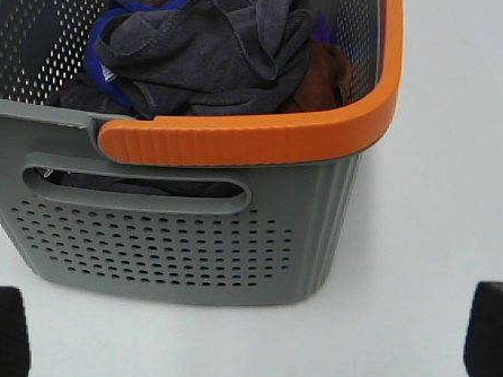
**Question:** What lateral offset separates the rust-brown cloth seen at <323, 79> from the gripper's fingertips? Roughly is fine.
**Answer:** right: 7 cm

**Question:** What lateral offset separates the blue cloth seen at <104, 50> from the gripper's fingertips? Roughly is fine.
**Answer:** left: 10 cm

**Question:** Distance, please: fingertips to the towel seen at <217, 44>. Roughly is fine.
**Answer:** 31 cm

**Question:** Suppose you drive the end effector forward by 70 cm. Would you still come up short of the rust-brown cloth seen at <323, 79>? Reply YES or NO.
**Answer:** NO

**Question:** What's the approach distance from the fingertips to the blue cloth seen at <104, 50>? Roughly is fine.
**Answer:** 31 cm

